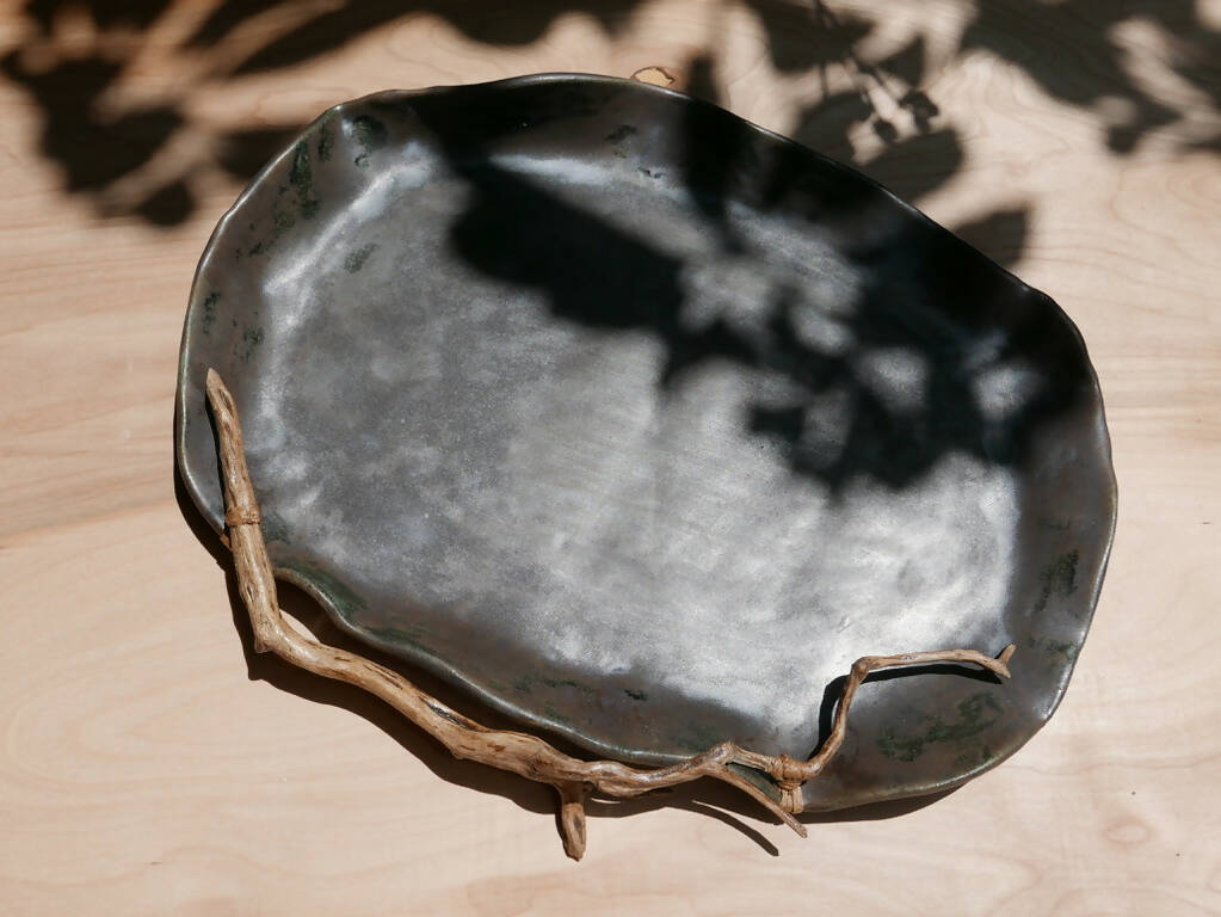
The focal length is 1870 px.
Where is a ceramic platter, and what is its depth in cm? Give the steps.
Location: (652, 426)
Endpoints: (205, 258), (1092, 595)
Size in pixels = sqrt((1092 - 205)**2 + (595 - 258)**2) = 949 px
True size ~ 36.0 cm
Depth = focal length * true size / size in pixels = 1870 * 36.0 / 949 = 70.9 cm
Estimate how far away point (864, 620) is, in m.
0.69
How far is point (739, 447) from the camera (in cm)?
71.6
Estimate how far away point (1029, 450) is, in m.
0.70
